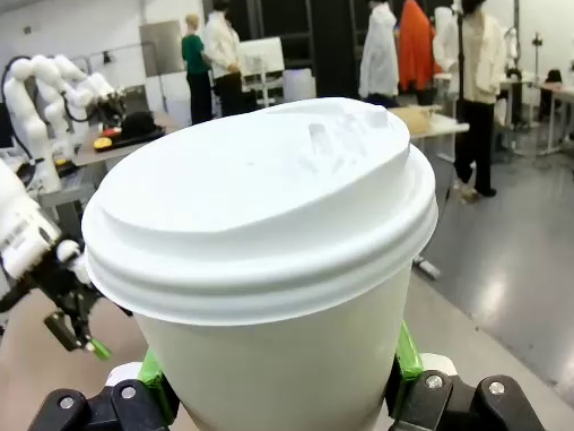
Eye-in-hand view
Which is nearer in depth, the cup at (267, 281) or pixel (172, 121)? -> It's the cup at (267, 281).
Determine whether pixel (207, 46) is positioned farther from the camera than pixel (528, 339). -> Yes
What's the depth to pixel (475, 69) (meters)? -> 2.71 m or so.
Distance of pixel (492, 201) from the lens (meters)? -> 3.12 m from the camera.
How far off is pixel (137, 29) from whoever took this picture (meters)? -> Close to 5.09 m.
Can you tell how far pixel (242, 74) is from the camera (meters)? -> Pixel (242, 74) sits about 4.54 m away.
What's the length of the vector from pixel (492, 201) to the cup at (267, 281) (meters)? -> My estimate is 3.49 m.
